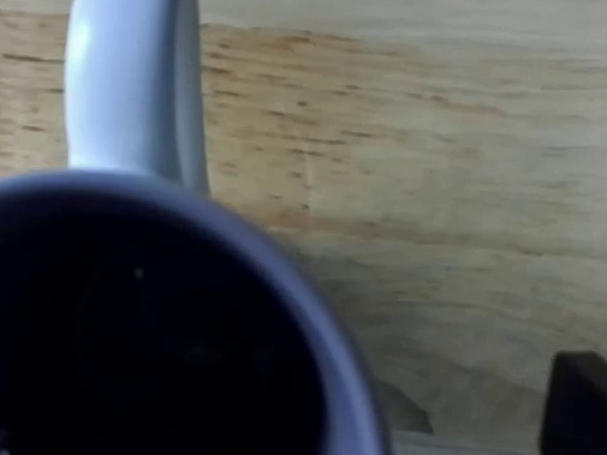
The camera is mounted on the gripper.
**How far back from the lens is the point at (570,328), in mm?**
242 millimetres.

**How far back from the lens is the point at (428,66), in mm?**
237 millimetres.

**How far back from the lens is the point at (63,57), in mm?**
235 millimetres.

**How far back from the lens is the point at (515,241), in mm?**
240 millimetres.

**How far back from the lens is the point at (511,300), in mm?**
241 millimetres.

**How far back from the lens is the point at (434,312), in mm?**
241 millimetres.

